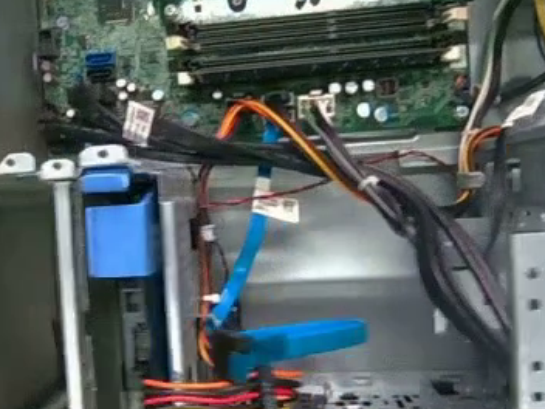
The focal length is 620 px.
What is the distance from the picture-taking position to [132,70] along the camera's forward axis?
357mm

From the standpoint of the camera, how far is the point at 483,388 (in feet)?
1.201

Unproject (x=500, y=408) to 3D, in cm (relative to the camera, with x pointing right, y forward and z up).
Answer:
(11.7, 33.6, -10.6)

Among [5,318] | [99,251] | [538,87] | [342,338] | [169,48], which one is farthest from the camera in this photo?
[538,87]

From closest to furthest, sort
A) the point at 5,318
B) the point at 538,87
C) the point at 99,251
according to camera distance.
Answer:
the point at 99,251, the point at 5,318, the point at 538,87

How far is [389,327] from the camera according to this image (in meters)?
0.375

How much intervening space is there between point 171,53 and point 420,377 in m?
0.237

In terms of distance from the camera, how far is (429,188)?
1.211ft

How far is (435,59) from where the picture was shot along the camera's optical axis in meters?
0.343

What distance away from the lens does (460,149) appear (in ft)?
1.125

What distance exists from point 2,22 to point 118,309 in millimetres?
160

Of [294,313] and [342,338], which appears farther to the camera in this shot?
[294,313]

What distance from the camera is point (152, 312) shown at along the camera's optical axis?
227 millimetres

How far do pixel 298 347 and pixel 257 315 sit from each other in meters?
0.129

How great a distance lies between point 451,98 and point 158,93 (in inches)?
6.39

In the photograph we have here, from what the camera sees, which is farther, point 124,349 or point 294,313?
point 294,313

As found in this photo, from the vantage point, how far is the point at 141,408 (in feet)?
0.731

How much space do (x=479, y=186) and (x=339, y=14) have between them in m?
0.118

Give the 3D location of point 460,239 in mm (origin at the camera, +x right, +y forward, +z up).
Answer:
(80, 280, -15)

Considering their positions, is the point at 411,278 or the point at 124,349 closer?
the point at 124,349

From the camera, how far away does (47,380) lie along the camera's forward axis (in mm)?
334

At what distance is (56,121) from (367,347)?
0.730ft

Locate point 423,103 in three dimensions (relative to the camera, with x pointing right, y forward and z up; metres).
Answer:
(0.082, 0.355, 0.056)
